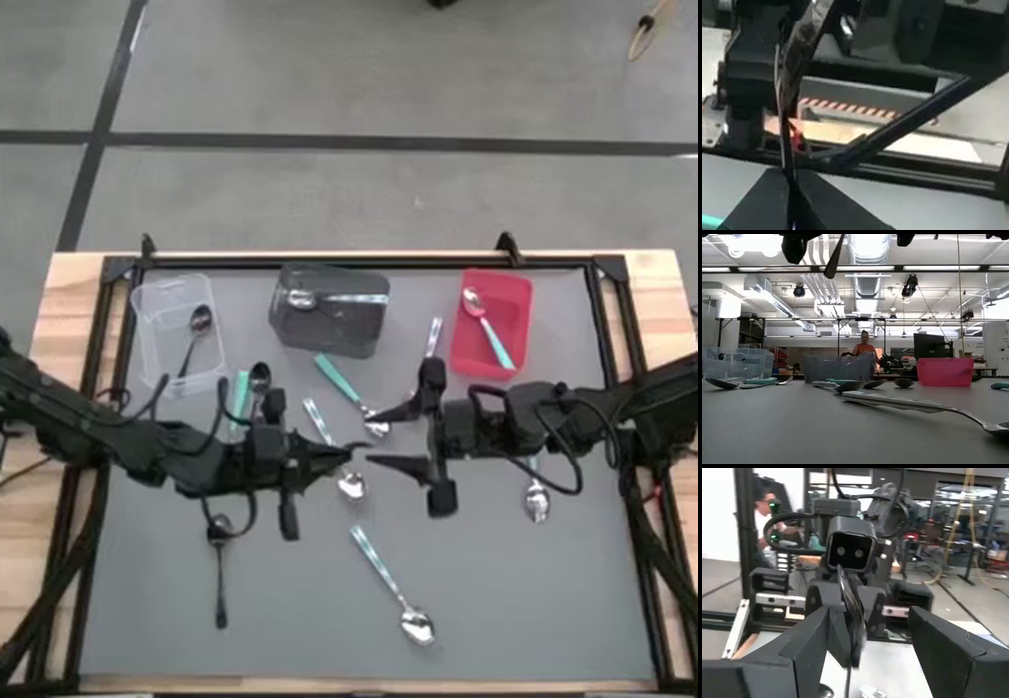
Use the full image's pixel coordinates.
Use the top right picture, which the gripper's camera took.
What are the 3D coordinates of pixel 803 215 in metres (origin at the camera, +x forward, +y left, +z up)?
(0.088, 0.010, -0.019)

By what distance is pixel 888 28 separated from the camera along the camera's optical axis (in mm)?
165

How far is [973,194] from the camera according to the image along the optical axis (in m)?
0.64

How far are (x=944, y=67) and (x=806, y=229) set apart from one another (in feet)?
0.39

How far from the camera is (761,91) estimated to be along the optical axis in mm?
567

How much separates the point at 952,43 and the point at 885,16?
0.133 feet

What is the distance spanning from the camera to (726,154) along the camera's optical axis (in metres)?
0.61

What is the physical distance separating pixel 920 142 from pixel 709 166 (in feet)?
1.13

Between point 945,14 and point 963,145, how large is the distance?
0.62m

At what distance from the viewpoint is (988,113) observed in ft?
11.18

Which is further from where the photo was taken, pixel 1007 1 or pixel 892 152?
pixel 892 152

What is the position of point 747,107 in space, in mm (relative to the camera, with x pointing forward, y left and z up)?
(594, 145, 9)

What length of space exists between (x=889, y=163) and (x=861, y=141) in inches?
2.47

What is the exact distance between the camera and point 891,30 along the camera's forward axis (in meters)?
0.17

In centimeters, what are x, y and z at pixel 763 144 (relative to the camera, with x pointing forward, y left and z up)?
(63.4, 13.0, -4.2)

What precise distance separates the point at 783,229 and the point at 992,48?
0.472 ft

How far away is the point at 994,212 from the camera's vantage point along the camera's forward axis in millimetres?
615

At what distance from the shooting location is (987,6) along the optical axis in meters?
0.19

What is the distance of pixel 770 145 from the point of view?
635 millimetres
